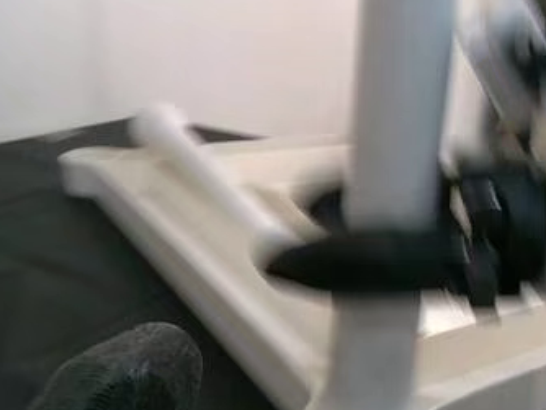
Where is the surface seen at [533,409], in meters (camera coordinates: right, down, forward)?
(0.138, 0.108, 0.331)

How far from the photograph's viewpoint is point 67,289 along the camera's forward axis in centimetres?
45.4

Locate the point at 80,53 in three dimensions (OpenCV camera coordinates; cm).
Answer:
(-23.6, -18.8, 88.9)

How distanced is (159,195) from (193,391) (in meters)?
0.494

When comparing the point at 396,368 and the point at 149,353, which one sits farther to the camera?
the point at 396,368

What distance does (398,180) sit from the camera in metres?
0.236

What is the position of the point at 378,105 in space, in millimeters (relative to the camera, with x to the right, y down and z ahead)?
(37, -35, 233)

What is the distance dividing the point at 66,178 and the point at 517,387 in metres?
0.459

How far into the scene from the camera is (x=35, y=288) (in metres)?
0.452

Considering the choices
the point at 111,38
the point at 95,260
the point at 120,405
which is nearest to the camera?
the point at 120,405

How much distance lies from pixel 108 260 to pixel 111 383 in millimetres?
433

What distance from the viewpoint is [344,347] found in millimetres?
268

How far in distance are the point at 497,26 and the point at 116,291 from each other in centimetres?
30.9

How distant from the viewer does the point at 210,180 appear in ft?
1.785

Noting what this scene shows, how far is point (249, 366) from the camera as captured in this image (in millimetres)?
359

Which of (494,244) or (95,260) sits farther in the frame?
(95,260)

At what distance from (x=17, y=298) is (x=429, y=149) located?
30.7 centimetres

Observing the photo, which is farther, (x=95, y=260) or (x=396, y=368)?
(x=95, y=260)

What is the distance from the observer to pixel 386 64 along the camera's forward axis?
228 mm

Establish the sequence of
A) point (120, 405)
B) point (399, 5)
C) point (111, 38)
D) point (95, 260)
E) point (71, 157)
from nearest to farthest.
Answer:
point (120, 405) < point (399, 5) < point (95, 260) < point (71, 157) < point (111, 38)

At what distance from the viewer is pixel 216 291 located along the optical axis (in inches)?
16.06

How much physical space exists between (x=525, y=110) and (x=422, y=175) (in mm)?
48

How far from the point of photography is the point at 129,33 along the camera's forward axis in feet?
3.074
